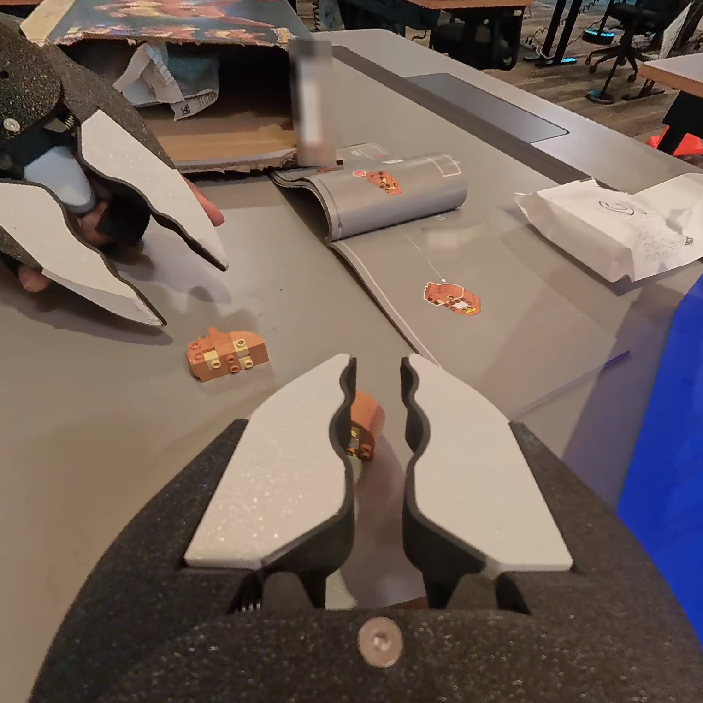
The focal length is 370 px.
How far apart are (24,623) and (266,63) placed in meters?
0.637

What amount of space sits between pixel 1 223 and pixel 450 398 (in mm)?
226

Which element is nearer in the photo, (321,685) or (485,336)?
(321,685)

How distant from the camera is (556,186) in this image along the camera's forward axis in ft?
1.265

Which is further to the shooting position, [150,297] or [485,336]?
[150,297]

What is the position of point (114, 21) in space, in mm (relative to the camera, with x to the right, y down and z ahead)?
(-219, -304, 401)

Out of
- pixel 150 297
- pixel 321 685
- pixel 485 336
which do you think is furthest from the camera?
pixel 150 297

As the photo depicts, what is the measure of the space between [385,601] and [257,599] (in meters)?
0.104

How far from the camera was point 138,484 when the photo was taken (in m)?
0.175

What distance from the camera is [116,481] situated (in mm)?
176

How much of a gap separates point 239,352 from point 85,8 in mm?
449

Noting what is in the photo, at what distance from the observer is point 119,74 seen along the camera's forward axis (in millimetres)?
417

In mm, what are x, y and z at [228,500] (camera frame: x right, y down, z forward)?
(-24, 30, 73)

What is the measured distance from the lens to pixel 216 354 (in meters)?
0.209

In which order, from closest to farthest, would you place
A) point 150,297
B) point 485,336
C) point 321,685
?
point 321,685
point 485,336
point 150,297

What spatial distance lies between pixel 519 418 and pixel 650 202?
31.5 cm

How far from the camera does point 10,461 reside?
0.601 ft

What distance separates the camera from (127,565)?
2.42 inches

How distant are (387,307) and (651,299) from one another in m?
0.203

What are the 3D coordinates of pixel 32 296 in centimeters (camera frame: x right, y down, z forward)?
(-20.3, -3.2, 26.0)

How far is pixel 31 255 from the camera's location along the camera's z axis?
0.199 metres

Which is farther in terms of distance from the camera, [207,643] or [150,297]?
[150,297]

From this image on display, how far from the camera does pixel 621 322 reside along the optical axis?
0.826 ft
